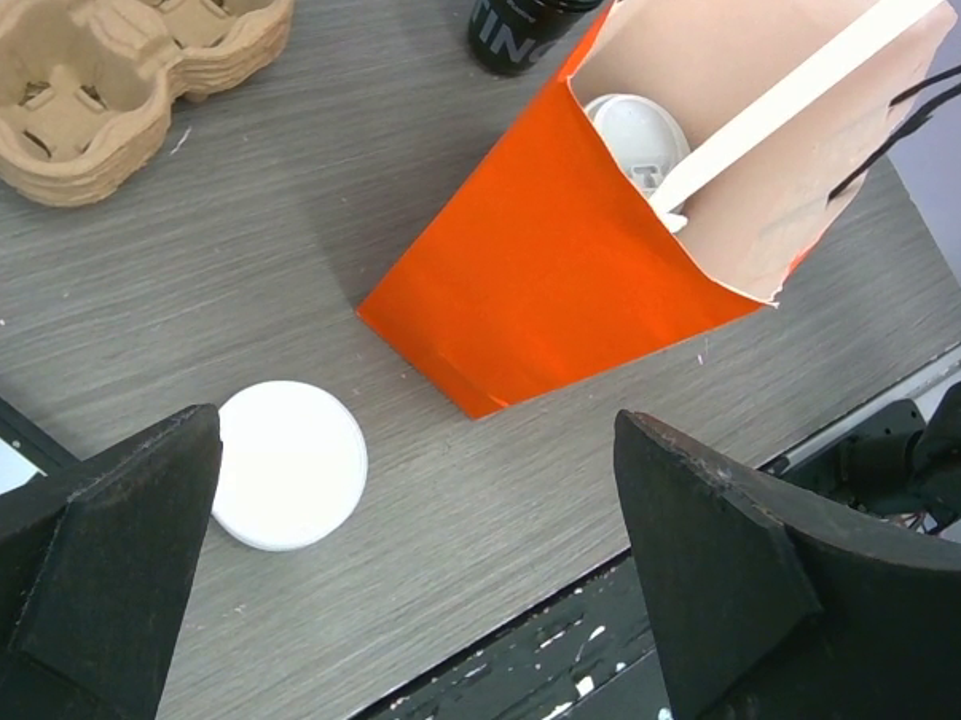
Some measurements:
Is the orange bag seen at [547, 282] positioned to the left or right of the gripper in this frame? right
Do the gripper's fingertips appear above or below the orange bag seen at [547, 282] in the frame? below
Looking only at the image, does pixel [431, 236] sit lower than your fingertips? no
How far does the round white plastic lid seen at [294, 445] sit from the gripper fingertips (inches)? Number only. 9.8
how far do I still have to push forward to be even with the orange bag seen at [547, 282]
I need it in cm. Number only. 13.6
